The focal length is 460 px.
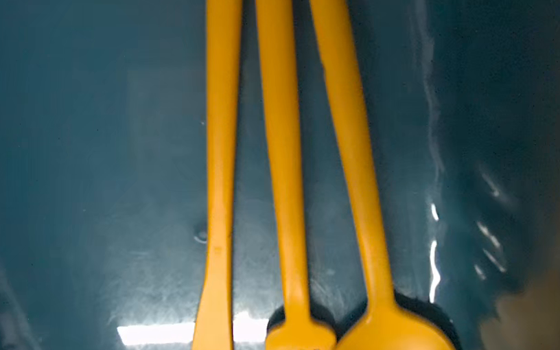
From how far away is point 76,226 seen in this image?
0.14 metres

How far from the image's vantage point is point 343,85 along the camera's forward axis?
0.381 ft

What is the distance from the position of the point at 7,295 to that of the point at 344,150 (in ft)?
0.37

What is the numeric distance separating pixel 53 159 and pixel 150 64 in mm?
39

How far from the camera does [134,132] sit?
12.8cm

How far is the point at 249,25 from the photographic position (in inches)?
4.60

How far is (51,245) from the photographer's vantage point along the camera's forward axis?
0.14 meters

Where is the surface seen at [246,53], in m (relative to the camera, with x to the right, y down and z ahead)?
(-0.008, -0.029, 0.119)

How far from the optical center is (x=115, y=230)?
0.453ft

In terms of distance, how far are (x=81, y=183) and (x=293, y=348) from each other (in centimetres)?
7.8

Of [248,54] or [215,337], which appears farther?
[215,337]

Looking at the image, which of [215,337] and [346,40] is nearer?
[346,40]

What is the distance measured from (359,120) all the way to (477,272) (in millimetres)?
49

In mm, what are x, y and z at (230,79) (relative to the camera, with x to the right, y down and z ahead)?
(-12, -22, 118)

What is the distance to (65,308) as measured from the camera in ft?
0.48

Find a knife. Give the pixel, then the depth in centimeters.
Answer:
(222,235), 13.2 centimeters

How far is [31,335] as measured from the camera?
15.2 cm

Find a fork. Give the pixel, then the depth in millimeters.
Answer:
[292, 307], 137 millimeters
